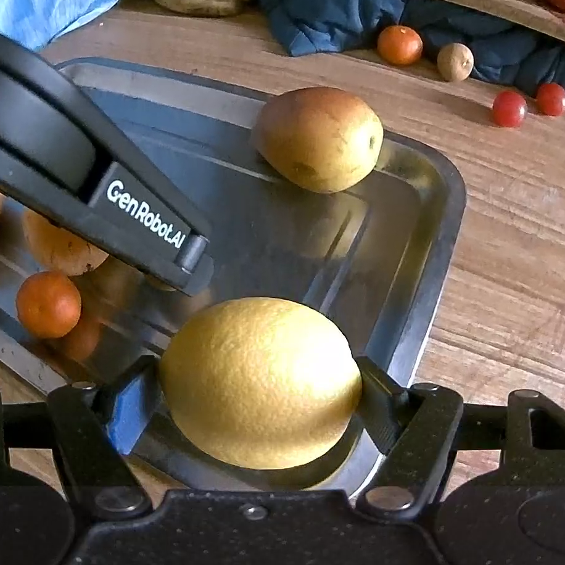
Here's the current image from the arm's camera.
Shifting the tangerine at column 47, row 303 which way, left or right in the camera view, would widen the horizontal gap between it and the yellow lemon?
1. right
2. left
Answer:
2
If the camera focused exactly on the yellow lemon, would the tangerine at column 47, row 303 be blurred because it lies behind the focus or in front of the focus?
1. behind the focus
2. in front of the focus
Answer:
1
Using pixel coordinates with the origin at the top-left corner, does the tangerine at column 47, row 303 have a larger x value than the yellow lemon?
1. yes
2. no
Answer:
2
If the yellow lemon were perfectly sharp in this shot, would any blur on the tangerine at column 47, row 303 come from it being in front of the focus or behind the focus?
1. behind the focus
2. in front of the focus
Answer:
1
